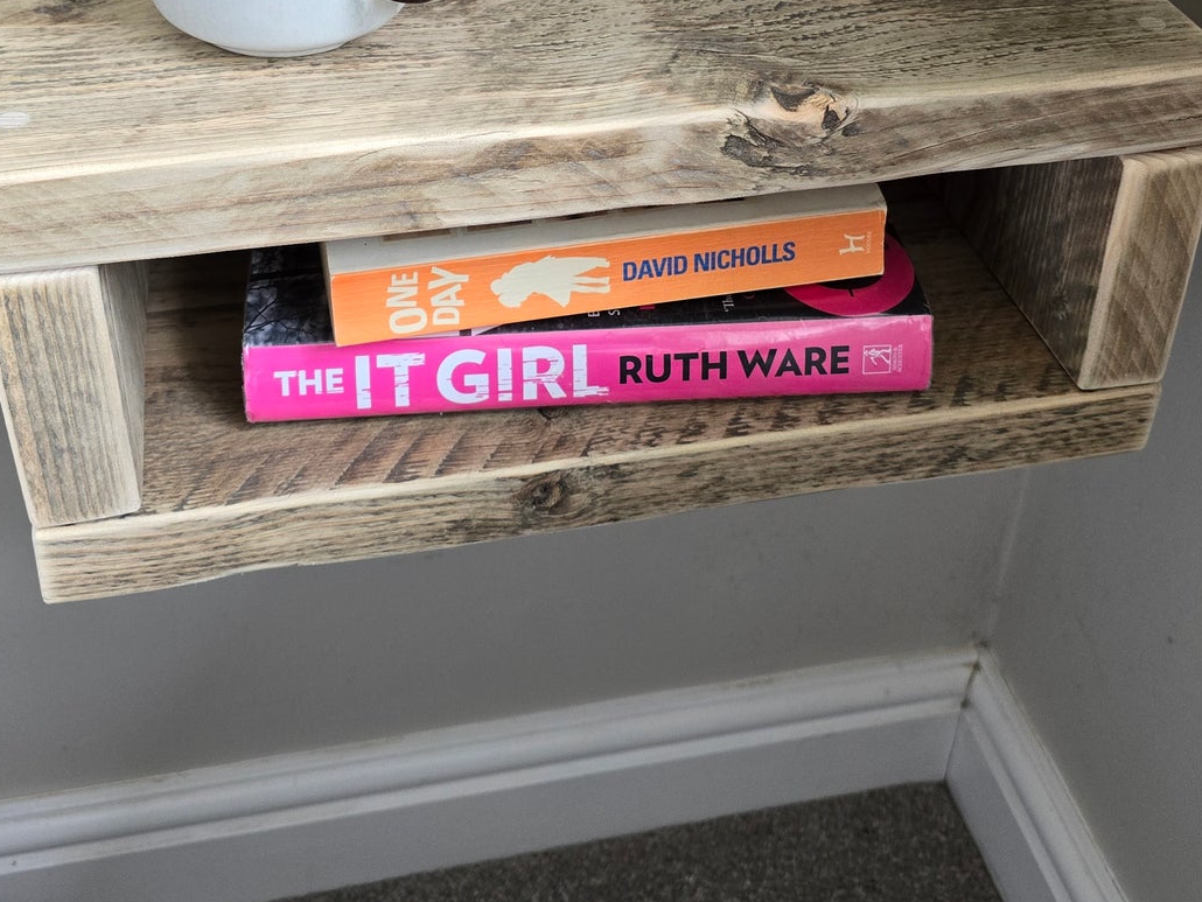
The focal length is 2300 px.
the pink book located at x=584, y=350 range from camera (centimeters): 67.3
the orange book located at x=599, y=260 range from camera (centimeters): 66.6
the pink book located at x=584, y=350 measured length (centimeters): 20.3
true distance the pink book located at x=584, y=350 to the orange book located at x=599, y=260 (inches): 1.1
